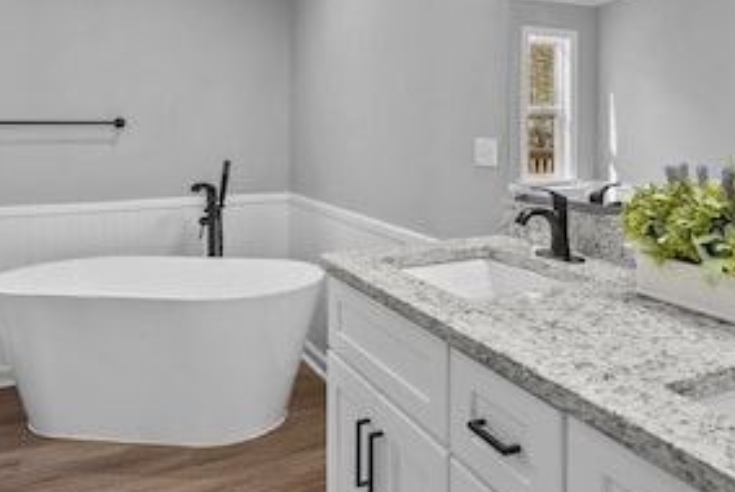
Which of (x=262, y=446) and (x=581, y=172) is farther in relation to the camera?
(x=262, y=446)

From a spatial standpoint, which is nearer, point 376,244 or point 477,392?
point 477,392

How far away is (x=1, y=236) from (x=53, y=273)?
40cm

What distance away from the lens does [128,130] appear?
4.07 m

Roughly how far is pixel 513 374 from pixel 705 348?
11.1 inches

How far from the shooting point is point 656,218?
1.28 metres

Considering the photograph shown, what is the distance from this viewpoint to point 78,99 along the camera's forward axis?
397 centimetres

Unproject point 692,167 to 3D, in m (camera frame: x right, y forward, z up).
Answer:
(0.68, 1.44, 0.16)

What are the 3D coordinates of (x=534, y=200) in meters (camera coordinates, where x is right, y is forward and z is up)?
(0.46, 1.96, 0.12)

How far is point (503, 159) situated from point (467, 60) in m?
0.38

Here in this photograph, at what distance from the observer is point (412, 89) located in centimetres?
266

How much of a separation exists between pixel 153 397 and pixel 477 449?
2.23 meters

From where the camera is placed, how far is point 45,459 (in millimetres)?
3145

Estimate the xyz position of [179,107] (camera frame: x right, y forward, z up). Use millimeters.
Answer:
(-981, 4140, 772)

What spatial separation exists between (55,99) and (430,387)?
128 inches

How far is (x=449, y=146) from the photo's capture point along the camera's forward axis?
2.41m

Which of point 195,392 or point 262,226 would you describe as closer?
point 195,392

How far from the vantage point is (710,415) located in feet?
2.57

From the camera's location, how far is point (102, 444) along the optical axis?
10.6ft

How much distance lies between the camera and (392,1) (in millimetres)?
2792

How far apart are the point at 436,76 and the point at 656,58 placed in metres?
1.06

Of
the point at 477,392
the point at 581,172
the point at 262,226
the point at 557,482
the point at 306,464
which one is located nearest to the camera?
the point at 557,482

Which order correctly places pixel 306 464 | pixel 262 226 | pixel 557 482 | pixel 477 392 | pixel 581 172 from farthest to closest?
1. pixel 262 226
2. pixel 306 464
3. pixel 581 172
4. pixel 477 392
5. pixel 557 482
